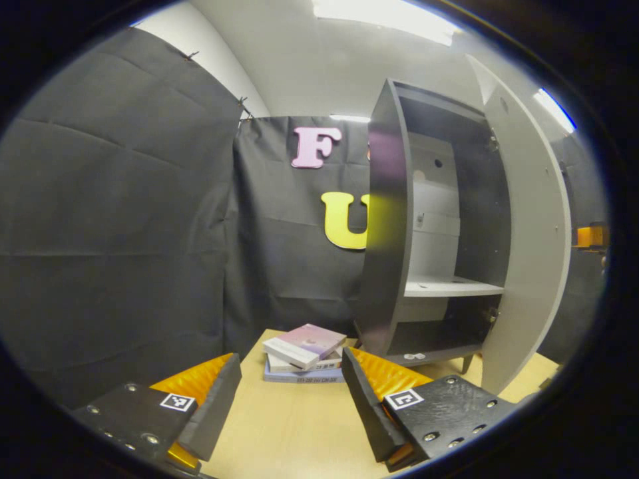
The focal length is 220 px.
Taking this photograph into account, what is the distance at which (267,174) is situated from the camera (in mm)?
1065

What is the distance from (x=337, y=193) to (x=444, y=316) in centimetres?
83.0

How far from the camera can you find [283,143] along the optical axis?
114.0 centimetres

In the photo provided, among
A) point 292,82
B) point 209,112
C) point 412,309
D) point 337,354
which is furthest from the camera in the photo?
point 292,82

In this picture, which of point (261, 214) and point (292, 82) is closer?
point (261, 214)

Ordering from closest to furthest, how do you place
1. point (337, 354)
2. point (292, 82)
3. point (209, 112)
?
point (337, 354)
point (209, 112)
point (292, 82)

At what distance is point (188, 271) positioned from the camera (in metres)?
0.739

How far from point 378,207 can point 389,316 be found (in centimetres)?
35.7

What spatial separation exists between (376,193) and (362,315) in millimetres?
432

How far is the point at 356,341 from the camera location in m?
0.690

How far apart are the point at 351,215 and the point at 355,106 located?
2.515 meters

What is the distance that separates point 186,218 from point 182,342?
60.3cm

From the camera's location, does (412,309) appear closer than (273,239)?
Yes

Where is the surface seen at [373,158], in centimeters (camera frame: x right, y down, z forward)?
(19.7, -31.9, 68.5)

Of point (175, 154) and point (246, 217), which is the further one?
point (246, 217)

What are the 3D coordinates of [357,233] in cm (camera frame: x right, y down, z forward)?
(19.3, -3.6, 105.5)

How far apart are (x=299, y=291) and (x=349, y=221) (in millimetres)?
464

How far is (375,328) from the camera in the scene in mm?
488

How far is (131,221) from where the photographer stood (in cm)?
48.0

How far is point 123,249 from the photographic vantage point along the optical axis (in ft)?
1.480

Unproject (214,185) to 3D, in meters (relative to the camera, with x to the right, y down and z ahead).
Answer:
(-0.502, -0.305, 0.914)

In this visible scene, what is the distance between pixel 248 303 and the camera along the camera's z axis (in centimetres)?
93.4

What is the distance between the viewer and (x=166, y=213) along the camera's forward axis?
63.4cm
